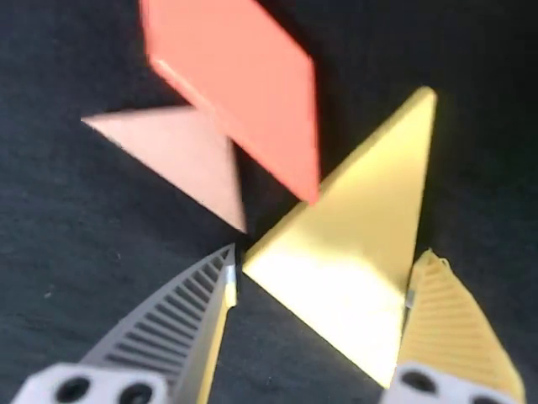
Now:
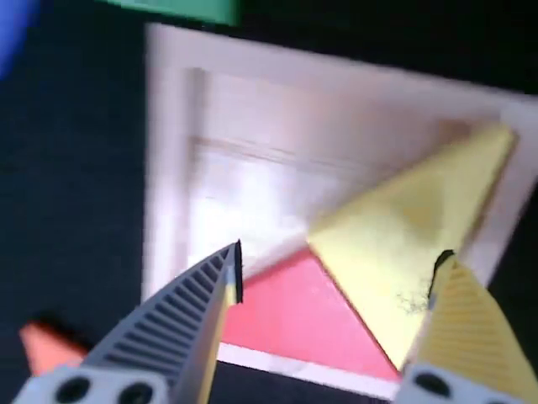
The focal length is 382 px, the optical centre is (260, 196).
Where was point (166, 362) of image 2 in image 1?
on the gripper
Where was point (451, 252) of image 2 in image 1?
on the gripper
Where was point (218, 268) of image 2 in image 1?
on the gripper
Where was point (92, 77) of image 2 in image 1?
out of view
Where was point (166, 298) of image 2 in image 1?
on the gripper
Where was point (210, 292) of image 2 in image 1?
on the gripper
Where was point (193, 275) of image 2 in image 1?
on the gripper
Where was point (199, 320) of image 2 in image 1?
on the gripper
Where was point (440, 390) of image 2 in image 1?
on the gripper
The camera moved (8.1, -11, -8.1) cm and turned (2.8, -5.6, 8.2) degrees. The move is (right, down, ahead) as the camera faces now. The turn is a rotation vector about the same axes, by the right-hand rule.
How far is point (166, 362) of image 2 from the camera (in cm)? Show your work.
Same point in image 1: it moves with the camera, so can't triangulate
Depth ≈ 8.0 cm
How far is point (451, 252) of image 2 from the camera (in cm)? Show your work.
Same point in image 1: it moves with the camera, so can't triangulate
Depth ≈ 11.6 cm
